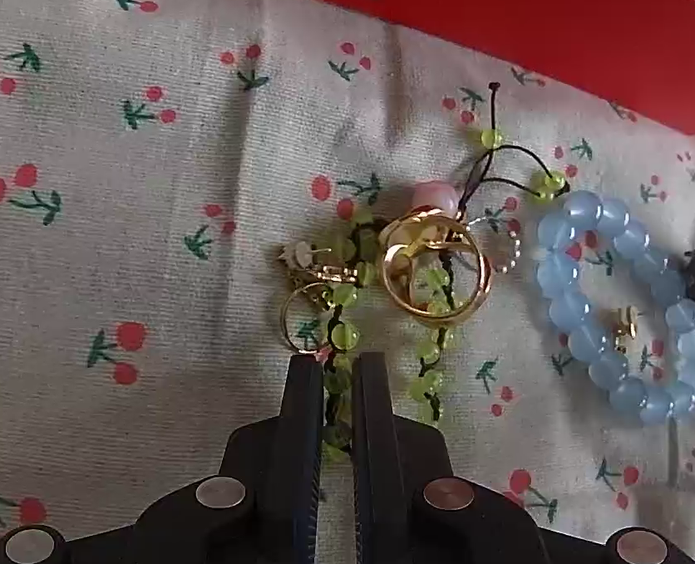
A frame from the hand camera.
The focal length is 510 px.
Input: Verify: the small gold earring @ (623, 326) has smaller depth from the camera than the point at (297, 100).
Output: No
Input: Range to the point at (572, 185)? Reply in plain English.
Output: 169 millimetres, roughly.
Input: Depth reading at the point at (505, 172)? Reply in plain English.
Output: I'd estimate 162 millimetres.
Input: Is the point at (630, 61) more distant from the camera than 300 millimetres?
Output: No
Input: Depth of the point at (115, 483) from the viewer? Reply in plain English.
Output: 116 millimetres.
